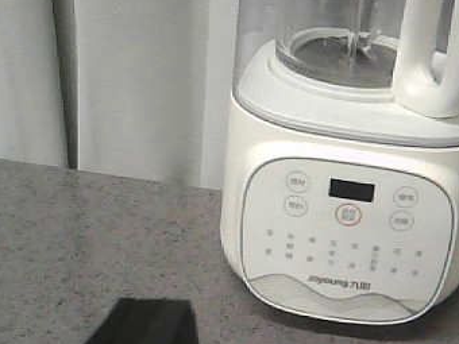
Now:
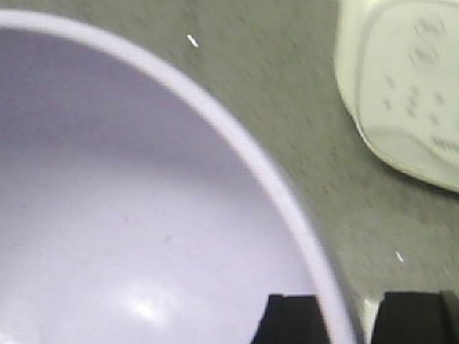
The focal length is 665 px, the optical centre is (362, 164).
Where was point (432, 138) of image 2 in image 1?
[310, 275]
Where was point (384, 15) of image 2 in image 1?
[261, 176]
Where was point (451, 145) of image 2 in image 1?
[329, 280]
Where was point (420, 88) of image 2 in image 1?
[297, 233]
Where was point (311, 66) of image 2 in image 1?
[199, 244]
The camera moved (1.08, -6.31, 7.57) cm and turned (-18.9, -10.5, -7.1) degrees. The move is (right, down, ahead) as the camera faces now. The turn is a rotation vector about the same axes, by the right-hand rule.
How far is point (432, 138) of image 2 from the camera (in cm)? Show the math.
Same point in image 1: (310, 275)
Lens distortion: small
Corrected for the turn = (310, 275) rotated by (18.9, 10.5, 7.1) degrees = (433, 54)
Parallax in y = 54 - 138 = -84 px
Pixels from centre = 54 - 164 = -110 px
Depth = (focal length * move down - pixels from centre * move ahead) / parallax = (665 * (-6.31) - (-110) * 7.57) / (-84) = (-4196.15 - (-832.7)) / (-84) = -3363.45 / (-84) = 40.0 cm
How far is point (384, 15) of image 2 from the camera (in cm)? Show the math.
Same point in image 1: (261, 176)
Lens distortion: small
Corrected for the turn = (261, 176) rotated by (18.9, 10.5, 7.1) degrees = (396, -55)
Parallax in y = -55 - 15 = -70 px
Pixels from centre = -55 - 164 = -219 px
Depth = (focal length * move down - pixels from centre * move ahead) / parallax = (665 * (-6.31) - (-219) * 7.57) / (-70) = (-4196.15 - (-1657.83)) / (-70) = -2538.32 / (-70) = 36.3 cm
